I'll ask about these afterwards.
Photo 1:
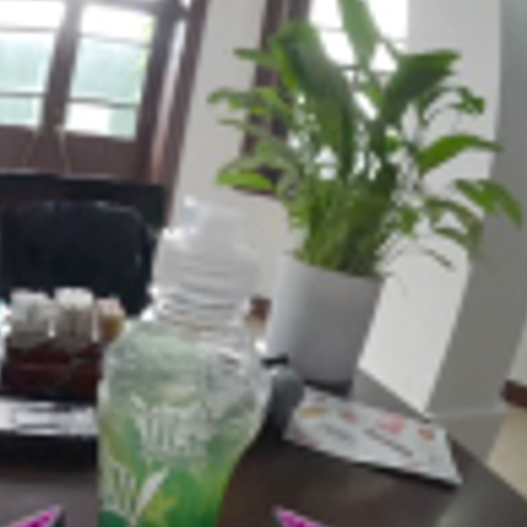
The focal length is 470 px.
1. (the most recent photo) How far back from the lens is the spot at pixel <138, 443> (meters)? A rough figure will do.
0.16 m
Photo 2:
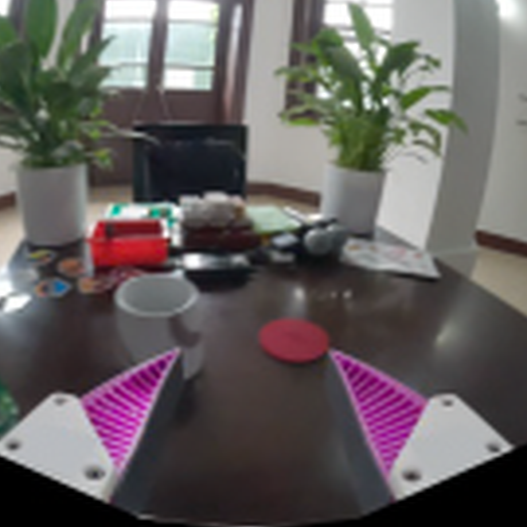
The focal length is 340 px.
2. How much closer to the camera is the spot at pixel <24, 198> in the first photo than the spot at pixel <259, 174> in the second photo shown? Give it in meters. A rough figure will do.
2.72 m
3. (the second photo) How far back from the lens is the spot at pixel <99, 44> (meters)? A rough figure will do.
0.47 m
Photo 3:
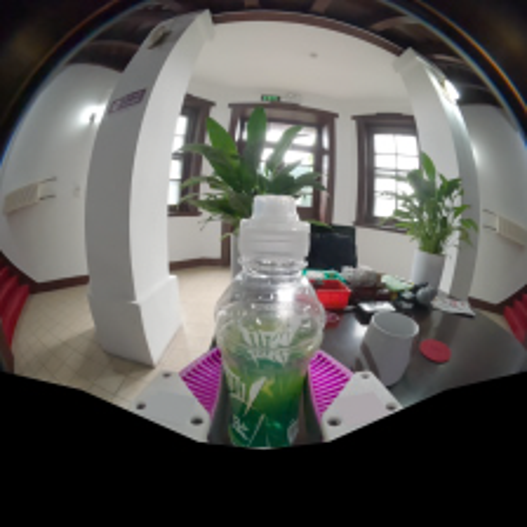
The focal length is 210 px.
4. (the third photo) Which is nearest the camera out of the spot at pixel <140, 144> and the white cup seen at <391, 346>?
The white cup seen at <391, 346>
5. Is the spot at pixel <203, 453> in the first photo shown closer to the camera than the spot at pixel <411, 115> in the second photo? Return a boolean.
True
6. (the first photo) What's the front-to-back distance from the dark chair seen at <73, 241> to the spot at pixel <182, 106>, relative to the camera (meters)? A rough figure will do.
2.31 m
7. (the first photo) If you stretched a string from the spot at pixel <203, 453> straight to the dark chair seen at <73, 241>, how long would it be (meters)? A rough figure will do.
0.85 m
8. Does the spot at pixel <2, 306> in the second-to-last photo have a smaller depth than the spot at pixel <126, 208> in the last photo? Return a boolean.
True
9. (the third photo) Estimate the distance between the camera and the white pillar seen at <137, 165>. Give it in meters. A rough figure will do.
0.85 m
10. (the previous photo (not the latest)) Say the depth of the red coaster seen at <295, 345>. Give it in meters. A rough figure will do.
0.42 m
